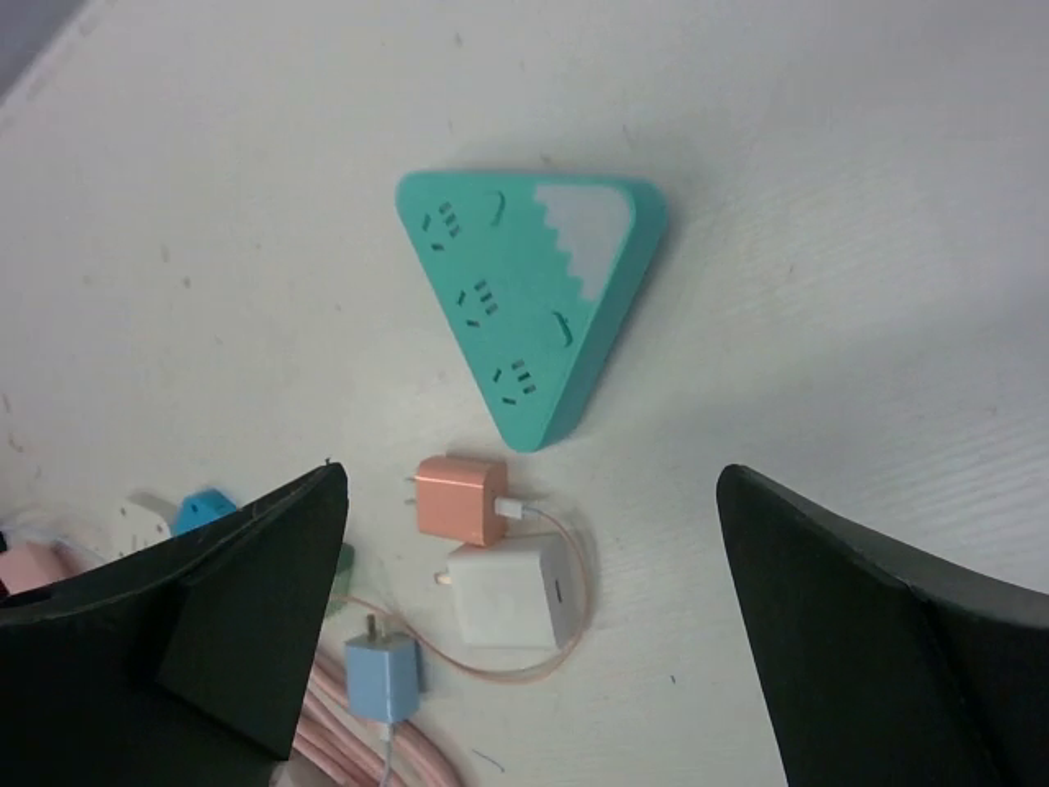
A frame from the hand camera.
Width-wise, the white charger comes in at 0.062 m.
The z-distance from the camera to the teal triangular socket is 0.285 m.
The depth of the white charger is 0.324 m.
